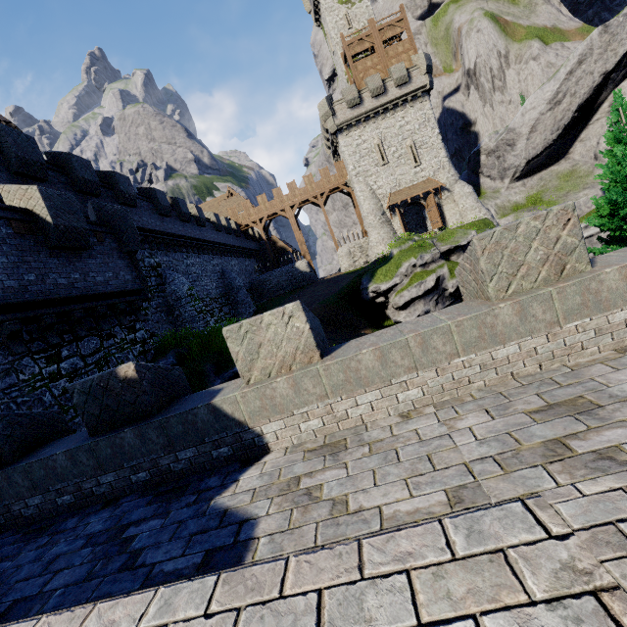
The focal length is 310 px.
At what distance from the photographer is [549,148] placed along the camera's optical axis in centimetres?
3309

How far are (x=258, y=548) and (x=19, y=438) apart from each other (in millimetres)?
5752

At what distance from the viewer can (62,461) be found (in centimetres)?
526

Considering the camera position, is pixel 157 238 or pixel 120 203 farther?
pixel 157 238

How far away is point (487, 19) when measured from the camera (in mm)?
49312

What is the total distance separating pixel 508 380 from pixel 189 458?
4.95m

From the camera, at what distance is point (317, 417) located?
4715mm

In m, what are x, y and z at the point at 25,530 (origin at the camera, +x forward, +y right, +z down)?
(5.33, -4.89, 3.69)

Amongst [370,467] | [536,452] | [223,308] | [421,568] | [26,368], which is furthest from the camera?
[223,308]

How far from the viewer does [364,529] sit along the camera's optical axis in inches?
112

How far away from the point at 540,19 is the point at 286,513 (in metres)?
74.2

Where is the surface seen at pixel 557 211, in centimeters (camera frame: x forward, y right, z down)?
(423, 330, -138)

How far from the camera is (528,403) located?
3732mm

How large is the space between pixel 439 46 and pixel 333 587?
263ft

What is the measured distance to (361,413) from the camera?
464cm

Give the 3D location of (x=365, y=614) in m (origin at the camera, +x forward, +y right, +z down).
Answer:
(1.19, 0.20, 1.14)

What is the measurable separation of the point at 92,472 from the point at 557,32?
2853 inches

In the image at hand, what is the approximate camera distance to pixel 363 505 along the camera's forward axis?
123 inches

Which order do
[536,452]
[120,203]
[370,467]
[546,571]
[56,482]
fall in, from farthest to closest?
[120,203], [56,482], [370,467], [536,452], [546,571]

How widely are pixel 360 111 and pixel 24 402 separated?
35.7 m

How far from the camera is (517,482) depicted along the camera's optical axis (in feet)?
8.94

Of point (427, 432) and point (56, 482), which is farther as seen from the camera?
point (56, 482)

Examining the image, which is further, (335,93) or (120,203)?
(335,93)
